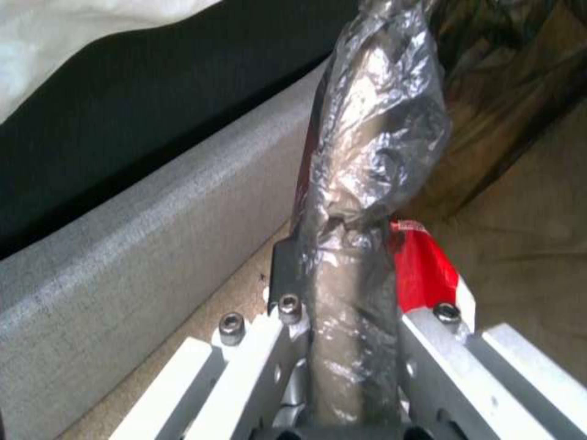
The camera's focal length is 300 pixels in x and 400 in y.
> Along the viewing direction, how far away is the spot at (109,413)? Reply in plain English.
Somewhere near 35 centimetres.
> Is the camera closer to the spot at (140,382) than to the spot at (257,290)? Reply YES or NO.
YES
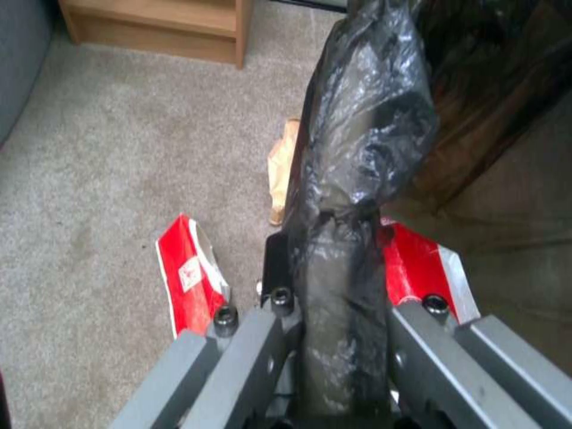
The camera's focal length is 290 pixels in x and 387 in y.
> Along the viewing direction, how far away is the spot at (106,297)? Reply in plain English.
Somewhere near 41 centimetres.
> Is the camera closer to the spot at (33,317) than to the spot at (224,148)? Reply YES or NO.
YES
